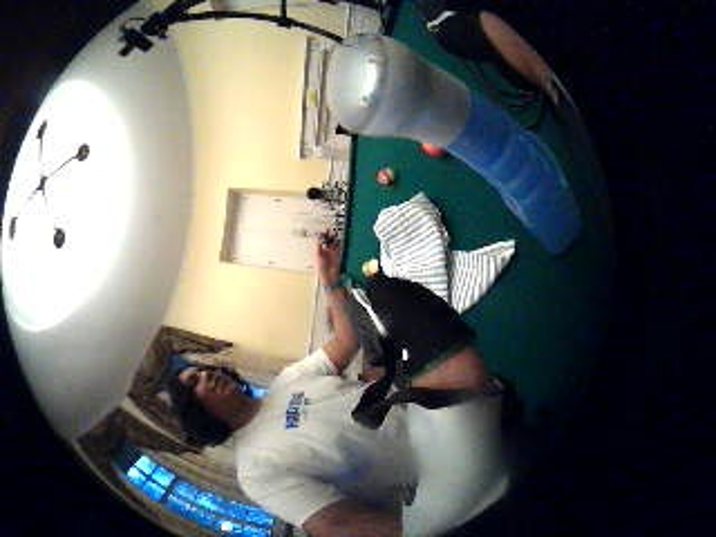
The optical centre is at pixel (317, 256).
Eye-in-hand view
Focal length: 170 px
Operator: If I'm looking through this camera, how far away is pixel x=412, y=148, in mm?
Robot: 378
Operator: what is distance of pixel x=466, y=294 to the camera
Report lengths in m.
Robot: 0.191
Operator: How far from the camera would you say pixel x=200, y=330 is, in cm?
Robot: 259.9
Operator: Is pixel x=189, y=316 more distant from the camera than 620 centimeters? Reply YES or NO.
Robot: NO
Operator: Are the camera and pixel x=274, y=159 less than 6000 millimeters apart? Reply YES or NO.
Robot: YES
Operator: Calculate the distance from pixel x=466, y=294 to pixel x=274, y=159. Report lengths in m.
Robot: 3.602
